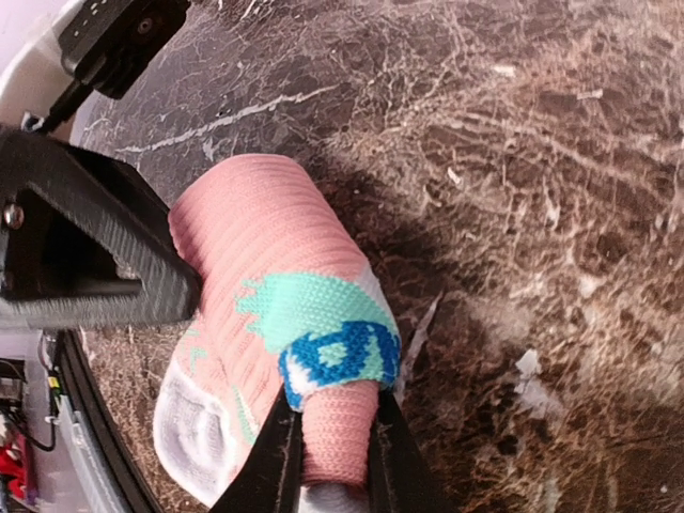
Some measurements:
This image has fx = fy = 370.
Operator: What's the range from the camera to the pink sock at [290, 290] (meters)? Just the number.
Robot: 0.084
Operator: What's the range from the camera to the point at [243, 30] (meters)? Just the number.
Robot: 0.205
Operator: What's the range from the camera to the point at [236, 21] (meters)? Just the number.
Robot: 0.215
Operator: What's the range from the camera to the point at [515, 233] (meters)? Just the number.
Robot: 0.090
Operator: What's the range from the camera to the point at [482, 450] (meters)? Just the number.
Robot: 0.083
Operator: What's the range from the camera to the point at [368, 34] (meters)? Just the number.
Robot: 0.137
